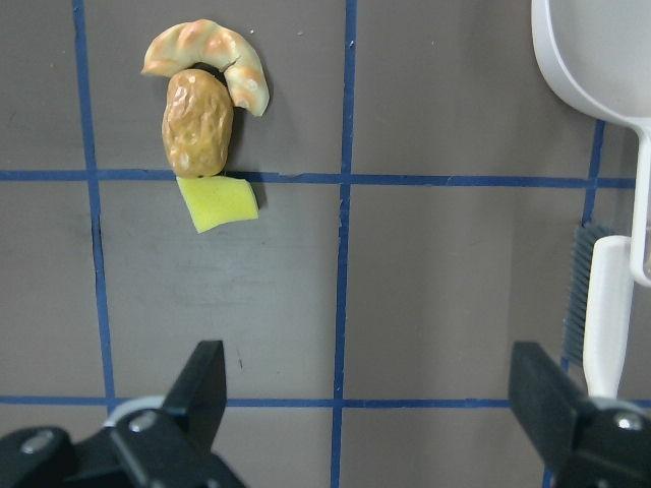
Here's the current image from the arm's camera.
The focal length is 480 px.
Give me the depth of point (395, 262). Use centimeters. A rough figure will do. 47 centimetres
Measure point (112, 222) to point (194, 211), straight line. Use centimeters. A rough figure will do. 9 centimetres
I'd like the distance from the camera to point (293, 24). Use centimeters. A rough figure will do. 42 centimetres
